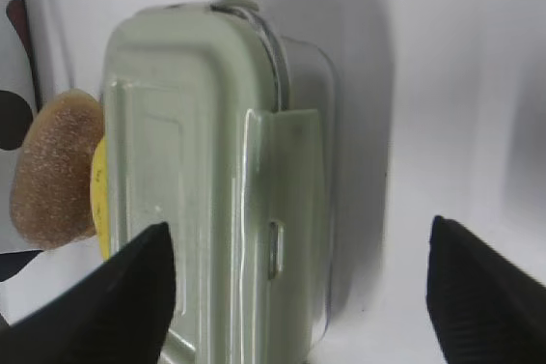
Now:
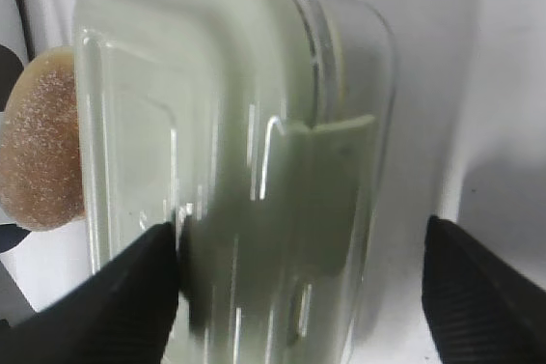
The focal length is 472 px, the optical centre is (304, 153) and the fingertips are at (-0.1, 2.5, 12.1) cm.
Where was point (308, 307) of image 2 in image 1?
[282, 248]
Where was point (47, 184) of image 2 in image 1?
[58, 204]
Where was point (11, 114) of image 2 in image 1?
[30, 145]
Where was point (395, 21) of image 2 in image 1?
[334, 53]
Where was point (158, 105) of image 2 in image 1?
[170, 120]
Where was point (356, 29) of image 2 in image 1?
[307, 62]
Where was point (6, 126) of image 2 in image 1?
[25, 155]
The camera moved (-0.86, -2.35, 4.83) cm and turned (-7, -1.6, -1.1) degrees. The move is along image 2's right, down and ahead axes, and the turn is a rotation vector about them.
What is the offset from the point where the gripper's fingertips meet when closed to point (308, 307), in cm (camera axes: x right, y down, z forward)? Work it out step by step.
Match in image 1: (282, 248)
Lens distortion: small
With the camera's turn undone = (282, 248) rotated by (7, 1.6, 1.1) degrees = (294, 189)
Shift in y = 189 - 307 = -118 px
Pixels from centre = 189 - 153 = 36 px
Depth = (focal length * move down - pixels from centre * move ahead) / shift = (472 * (-2.35) - 36 * 4.83) / (-118) = (-1109.2 - 173.88) / (-118) = -1283.08 / (-118) = 10.9 cm
Right of the camera = (x - centre x) * depth / focal length = (308 - 304) * 10.9 / 472 = 0.1 cm
Down from the camera = (y - centre y) * depth / focal length = (307 - 153) * 10.9 / 472 = 3.6 cm
From the fingertips = (right, down, depth) - fingertips = (0.1, 3.6, 10.9) - (-0.1, 2.5, 12.1) = (0.2, 1.1, -1.2) cm
Is that point where the fingertips would close? yes
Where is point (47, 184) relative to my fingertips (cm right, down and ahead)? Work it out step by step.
Match in image 1: (58, 204)
Lens distortion: small
With the camera's turn undone = (58, 204) rotated by (7, 1.6, 1.1) degrees = (75, 141)
Shift in y = 141 - 184 = -43 px
Pixels from centre = 141 - 153 = -12 px
Depth = (focal length * move down - pixels from centre * move ahead) / shift = (472 * (-2.35) - (-12) * 4.83) / (-43) = (-1109.2 - (-57.96)) / (-43) = -1051.24 / (-43) = 24.4 cm
Right of the camera ~ -13.1 cm
Down from the camera ~ 1.6 cm
From the fingertips = (right, down, depth) - fingertips = (-13.1, 1.6, 24.4) - (-0.1, 2.5, 12.1) = (-13.0, -0.9, 12.3) cm
Is that point where the fingertips would close? no
